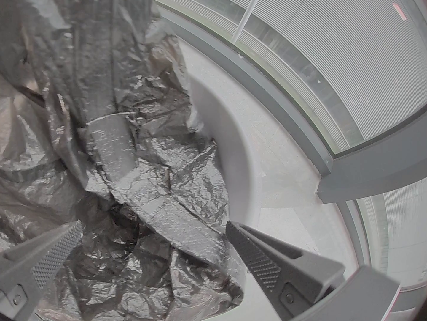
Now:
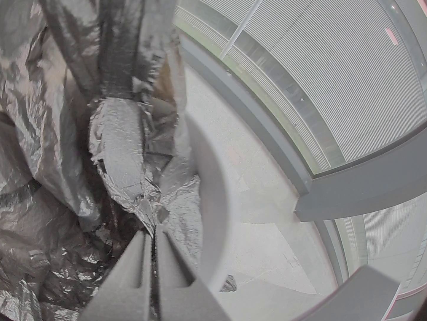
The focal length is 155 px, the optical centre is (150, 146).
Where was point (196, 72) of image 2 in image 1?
[208, 58]
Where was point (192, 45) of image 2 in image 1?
[202, 31]
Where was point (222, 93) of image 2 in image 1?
[236, 77]
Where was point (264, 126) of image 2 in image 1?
[281, 107]
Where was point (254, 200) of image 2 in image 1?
[275, 181]
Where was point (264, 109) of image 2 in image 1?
[279, 90]
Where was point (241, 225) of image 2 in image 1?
[263, 207]
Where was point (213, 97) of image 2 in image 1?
[227, 81]
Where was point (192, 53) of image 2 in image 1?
[203, 40]
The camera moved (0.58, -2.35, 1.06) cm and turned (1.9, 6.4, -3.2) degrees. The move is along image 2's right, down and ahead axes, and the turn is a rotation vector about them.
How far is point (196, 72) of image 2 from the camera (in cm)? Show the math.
In image 1: (208, 58)
Lens distortion: too large to triangulate
Depth by eye ≈ 51.3 cm
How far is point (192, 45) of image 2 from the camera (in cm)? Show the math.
In image 1: (202, 31)
Lens distortion: too large to triangulate
Depth by eye ≈ 50.6 cm
